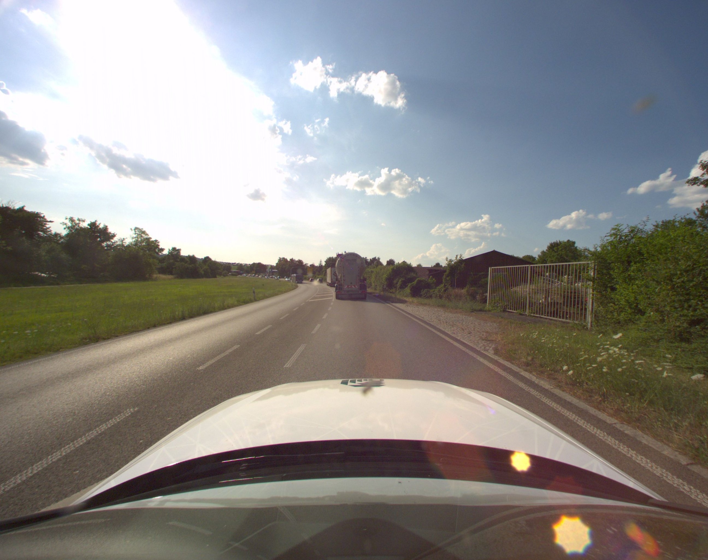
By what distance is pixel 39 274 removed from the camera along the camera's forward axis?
39618 mm

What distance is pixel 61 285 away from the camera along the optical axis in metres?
37.1

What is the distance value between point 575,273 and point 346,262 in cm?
1436

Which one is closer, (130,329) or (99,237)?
(130,329)

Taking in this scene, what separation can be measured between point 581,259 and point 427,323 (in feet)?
22.7

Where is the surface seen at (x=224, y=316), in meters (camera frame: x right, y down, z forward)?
(-6.04, 1.70, 11.91)

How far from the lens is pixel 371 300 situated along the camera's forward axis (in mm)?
19980

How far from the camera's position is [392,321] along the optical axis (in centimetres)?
988

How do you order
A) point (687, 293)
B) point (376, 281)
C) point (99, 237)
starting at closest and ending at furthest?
point (687, 293), point (376, 281), point (99, 237)

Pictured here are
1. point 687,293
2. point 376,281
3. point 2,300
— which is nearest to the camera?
point 687,293

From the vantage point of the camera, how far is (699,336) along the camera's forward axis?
4782mm

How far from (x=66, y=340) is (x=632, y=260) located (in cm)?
1638

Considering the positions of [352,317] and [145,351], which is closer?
[145,351]

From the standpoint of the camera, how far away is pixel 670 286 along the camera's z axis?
5.62 m

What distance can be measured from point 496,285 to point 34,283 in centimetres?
5895

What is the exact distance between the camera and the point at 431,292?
21633mm

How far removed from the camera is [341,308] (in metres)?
14.7

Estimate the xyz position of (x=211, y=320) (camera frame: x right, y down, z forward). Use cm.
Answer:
(-602, 168, 1078)

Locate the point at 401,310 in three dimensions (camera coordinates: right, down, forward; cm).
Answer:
(219, 162, 1363)

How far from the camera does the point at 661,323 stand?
5.31 metres

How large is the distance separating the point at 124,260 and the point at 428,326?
79.2 m

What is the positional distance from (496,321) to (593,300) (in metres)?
3.39

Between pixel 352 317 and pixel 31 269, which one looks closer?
pixel 352 317
